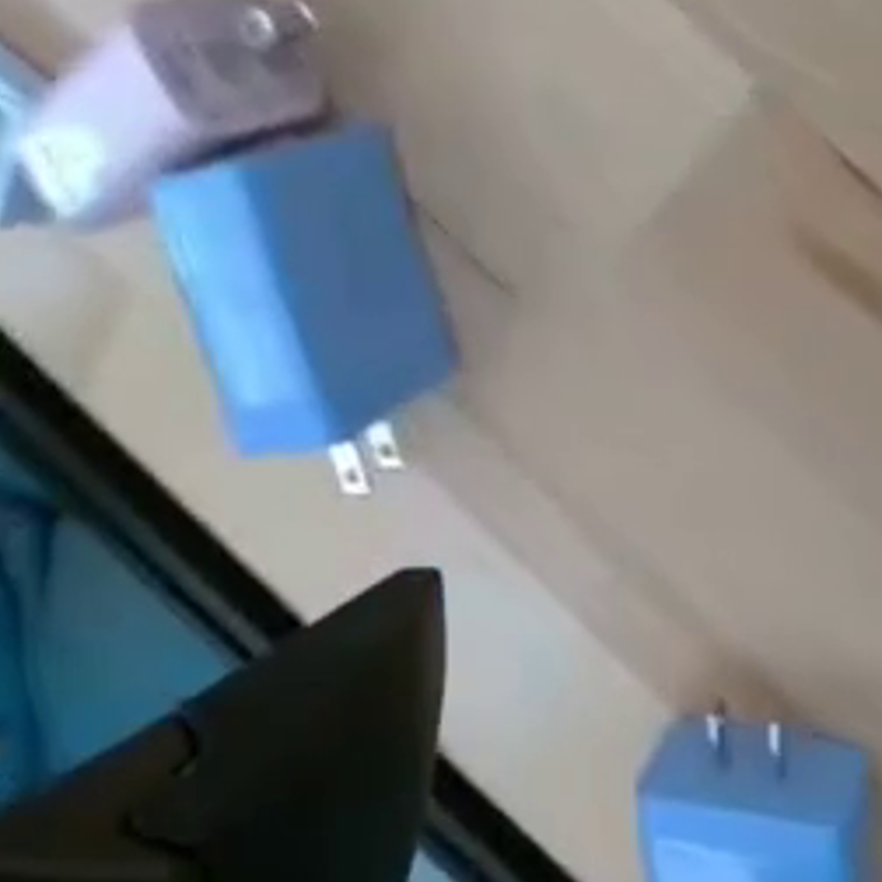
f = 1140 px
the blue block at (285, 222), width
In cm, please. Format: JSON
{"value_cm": 4.9}

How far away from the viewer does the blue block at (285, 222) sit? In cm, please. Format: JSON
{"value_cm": 20.3}

